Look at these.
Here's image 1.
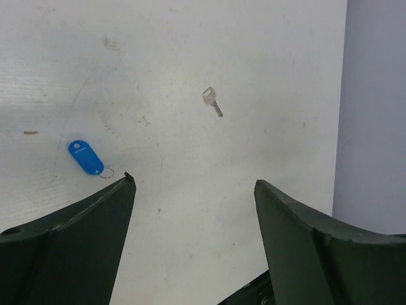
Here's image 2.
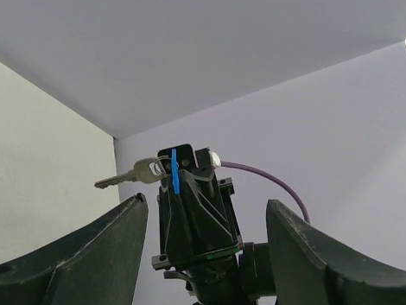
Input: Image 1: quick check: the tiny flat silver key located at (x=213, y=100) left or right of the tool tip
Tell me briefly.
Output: The tiny flat silver key located at (x=213, y=100)? right.
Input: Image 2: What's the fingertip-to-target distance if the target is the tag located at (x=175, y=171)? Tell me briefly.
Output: That's about 8.2 centimeters.
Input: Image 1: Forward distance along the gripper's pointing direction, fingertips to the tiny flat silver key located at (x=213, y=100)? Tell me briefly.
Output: 23.2 centimeters more.
